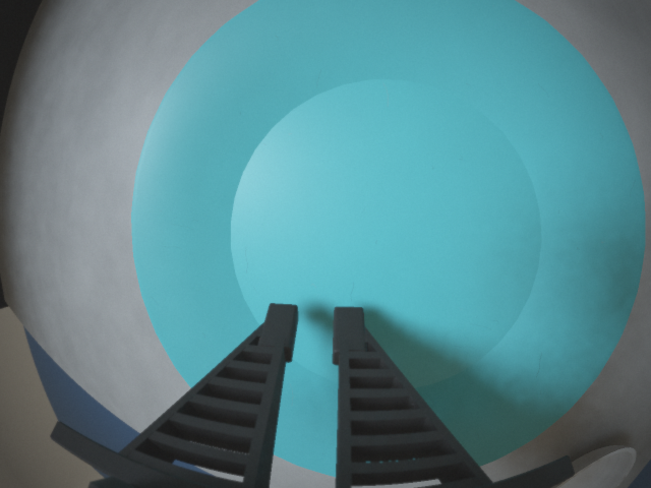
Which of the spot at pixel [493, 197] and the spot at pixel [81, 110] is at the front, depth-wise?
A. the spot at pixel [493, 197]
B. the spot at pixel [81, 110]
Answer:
A
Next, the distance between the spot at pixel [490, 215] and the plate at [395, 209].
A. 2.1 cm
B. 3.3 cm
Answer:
B
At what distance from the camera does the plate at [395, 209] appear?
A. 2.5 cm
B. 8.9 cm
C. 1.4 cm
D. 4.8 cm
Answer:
B
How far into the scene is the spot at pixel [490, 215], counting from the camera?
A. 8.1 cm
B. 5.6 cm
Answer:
A
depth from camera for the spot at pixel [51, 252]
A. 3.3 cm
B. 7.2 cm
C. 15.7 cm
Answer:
C
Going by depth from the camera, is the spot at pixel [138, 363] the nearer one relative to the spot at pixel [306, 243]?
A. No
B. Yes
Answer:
A
